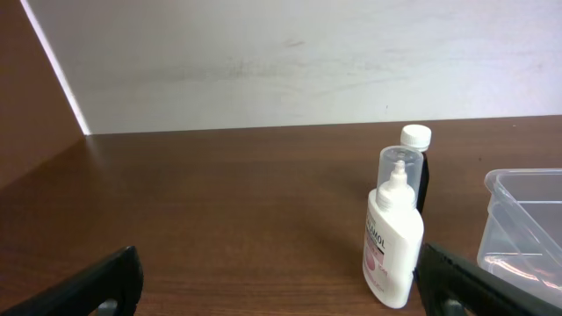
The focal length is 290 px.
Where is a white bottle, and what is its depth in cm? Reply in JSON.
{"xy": [395, 224], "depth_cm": 21.6}
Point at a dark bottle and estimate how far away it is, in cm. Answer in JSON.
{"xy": [416, 132], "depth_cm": 30.4}
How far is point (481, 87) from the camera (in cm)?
55.1
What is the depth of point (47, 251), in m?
0.35
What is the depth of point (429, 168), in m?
0.44
